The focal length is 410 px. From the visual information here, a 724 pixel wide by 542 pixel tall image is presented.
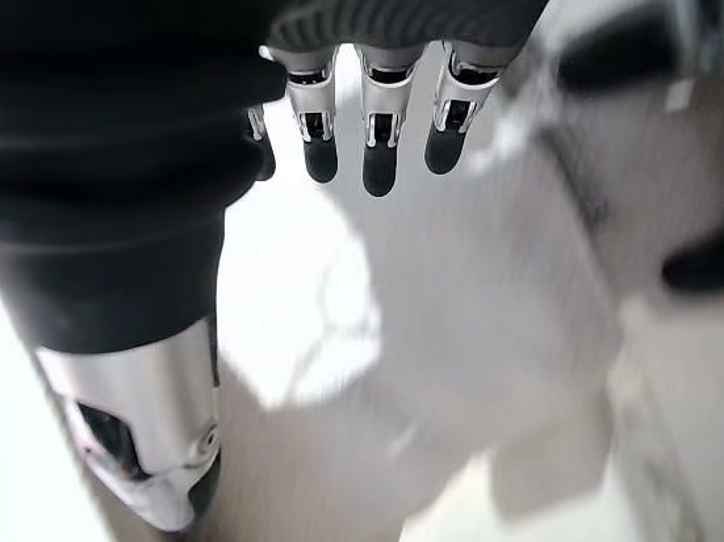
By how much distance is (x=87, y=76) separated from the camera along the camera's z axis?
53 millimetres

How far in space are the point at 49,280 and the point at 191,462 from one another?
90 millimetres

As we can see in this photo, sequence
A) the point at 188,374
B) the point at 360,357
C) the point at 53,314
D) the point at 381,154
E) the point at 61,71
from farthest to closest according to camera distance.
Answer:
the point at 360,357, the point at 381,154, the point at 188,374, the point at 53,314, the point at 61,71

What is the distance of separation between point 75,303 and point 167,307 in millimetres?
16

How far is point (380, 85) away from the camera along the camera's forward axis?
0.518ft

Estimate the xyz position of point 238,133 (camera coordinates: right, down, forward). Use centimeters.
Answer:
(-2.3, -2.5, 7.6)

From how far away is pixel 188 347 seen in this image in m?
0.102

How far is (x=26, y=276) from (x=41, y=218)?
13 millimetres

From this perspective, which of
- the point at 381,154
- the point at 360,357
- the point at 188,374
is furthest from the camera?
the point at 360,357

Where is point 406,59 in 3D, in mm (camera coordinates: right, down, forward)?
(14, -68, 139)

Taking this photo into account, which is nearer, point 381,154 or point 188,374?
point 188,374

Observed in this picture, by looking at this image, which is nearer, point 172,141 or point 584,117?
point 172,141

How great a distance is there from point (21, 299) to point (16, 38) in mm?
44

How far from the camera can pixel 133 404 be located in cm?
8.8

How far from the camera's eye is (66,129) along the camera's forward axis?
0.179ft

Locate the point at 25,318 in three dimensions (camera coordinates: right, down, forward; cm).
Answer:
(-6.3, 0.9, 7.2)

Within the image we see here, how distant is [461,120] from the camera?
0.518ft

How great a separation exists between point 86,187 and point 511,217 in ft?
1.618

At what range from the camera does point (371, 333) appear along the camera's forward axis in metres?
0.458

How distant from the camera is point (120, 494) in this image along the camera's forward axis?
0.130 m

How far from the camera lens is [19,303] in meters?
0.070

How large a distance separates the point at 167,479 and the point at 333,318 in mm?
332

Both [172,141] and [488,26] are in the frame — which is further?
[488,26]
